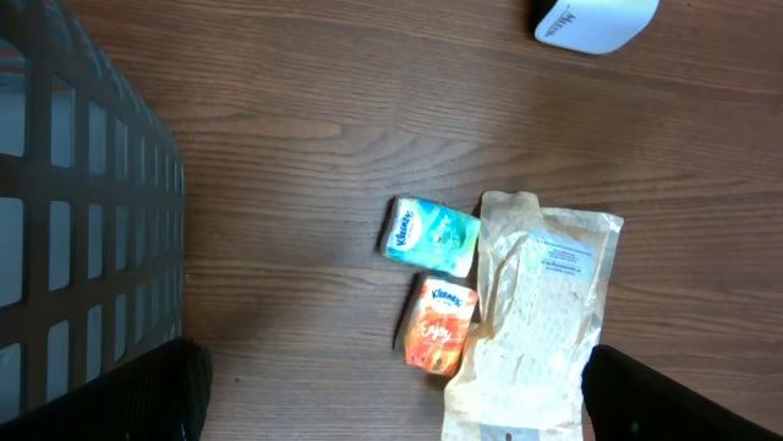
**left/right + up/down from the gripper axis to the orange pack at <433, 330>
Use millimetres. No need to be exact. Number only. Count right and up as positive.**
33, -155

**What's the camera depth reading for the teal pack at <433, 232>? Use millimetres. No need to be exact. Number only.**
328

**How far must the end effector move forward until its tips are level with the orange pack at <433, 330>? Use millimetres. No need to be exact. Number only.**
187

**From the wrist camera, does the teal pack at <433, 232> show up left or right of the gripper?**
right

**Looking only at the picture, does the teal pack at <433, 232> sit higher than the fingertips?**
yes

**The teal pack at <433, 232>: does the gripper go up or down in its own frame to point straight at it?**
down

